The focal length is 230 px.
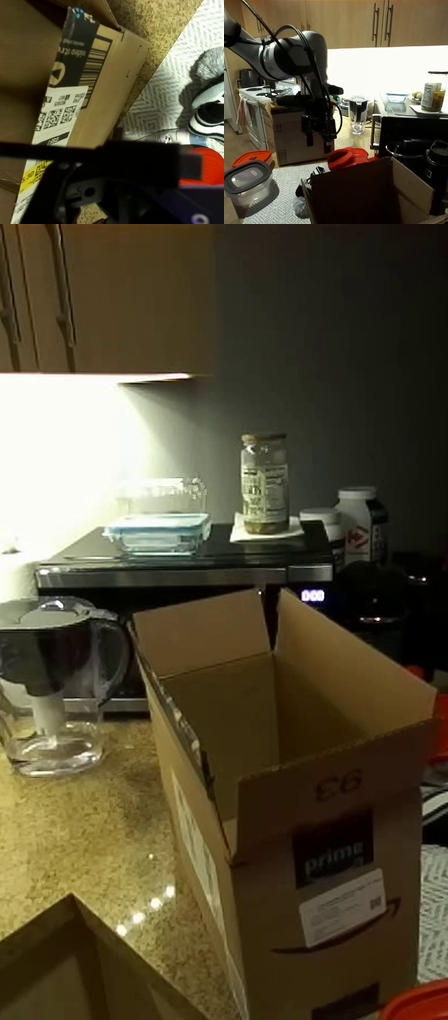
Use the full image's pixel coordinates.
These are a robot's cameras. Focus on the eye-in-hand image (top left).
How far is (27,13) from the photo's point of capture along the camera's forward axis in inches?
13.29

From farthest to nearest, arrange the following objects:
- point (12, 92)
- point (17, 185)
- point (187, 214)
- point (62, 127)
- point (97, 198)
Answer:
1. point (12, 92)
2. point (17, 185)
3. point (62, 127)
4. point (97, 198)
5. point (187, 214)

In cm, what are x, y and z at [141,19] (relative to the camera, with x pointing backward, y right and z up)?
(-40.9, 5.5, 16.8)

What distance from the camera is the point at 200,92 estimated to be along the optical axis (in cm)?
33.0

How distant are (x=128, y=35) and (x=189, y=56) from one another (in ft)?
0.621

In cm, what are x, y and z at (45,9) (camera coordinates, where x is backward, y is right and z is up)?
(-36.3, -9.9, 15.4)

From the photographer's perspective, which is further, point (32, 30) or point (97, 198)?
point (32, 30)

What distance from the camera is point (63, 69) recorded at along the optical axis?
0.596 feet

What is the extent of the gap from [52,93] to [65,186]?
100mm

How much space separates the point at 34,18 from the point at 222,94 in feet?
0.964

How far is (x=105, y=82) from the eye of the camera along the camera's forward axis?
0.878ft

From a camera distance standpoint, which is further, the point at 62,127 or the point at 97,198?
the point at 62,127

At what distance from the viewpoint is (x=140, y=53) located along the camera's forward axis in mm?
349

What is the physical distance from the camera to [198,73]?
0.364 meters

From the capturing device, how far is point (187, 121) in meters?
0.421

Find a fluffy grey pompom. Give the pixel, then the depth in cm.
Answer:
(218, 60), 33.8 cm

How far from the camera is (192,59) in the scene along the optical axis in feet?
1.303

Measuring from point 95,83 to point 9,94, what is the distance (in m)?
0.204
